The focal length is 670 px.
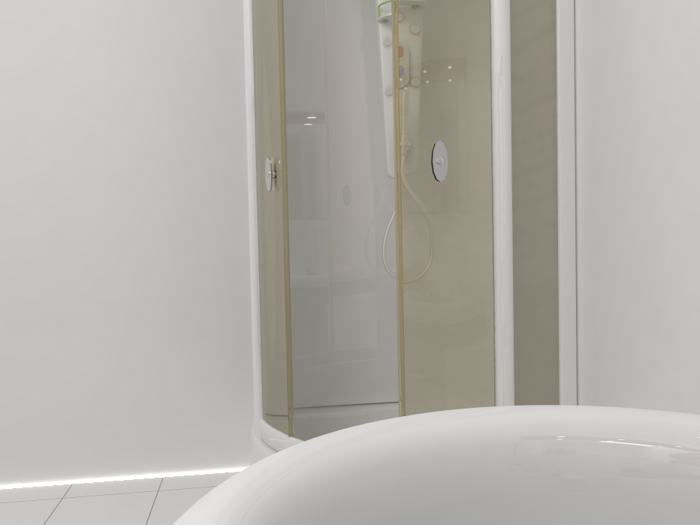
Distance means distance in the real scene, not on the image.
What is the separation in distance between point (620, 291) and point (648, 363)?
20 centimetres

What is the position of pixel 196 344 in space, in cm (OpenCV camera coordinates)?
(-60, 32, 260)

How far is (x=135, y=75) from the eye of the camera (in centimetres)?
251

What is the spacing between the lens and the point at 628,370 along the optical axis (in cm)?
163

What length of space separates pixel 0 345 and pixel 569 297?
2.03 meters

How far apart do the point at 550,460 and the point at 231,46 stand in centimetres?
206

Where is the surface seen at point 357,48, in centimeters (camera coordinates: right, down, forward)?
(3, -84, 261)

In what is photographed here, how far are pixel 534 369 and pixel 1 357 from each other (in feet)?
6.31

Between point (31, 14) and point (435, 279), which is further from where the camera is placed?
point (31, 14)

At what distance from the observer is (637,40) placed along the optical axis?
155 centimetres

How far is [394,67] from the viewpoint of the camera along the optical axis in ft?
5.85

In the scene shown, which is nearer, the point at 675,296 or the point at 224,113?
the point at 675,296

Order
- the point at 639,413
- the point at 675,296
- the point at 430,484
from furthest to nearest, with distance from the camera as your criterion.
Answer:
the point at 675,296
the point at 639,413
the point at 430,484

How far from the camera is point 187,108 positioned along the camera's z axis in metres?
2.55

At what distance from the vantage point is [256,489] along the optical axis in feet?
2.51

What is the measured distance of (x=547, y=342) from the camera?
186 centimetres

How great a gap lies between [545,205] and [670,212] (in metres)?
0.42

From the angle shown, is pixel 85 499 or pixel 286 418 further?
pixel 85 499

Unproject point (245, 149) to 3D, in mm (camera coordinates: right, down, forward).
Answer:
(-407, -438, 2586)

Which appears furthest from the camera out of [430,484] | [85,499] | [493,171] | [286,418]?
[85,499]

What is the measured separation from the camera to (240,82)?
2.57m

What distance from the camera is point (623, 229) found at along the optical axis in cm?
164

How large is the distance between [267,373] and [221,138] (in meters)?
0.95
